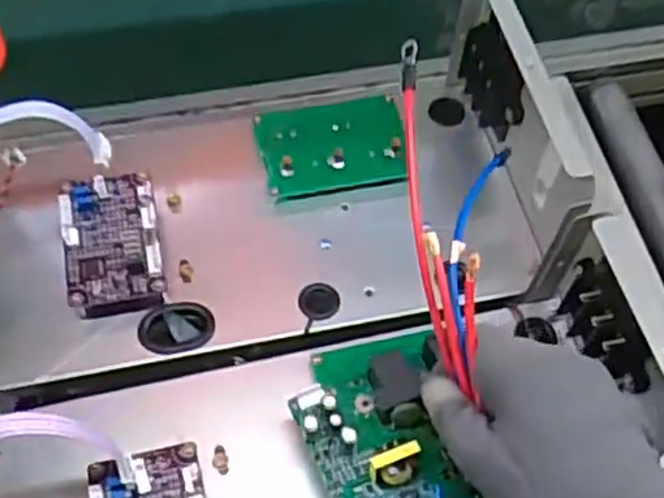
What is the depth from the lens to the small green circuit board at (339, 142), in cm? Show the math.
Edge pixels: (258, 157), (403, 133)
Real size across the line of sight: about 10.3 cm
Apparent size = sqrt((403 - 258)^2 + (157 - 133)^2) = 147 px
Focal length: about 800 px
Depth = focal length * real size / apparent size = 800 * 10.3 / 147 = 56.1 cm
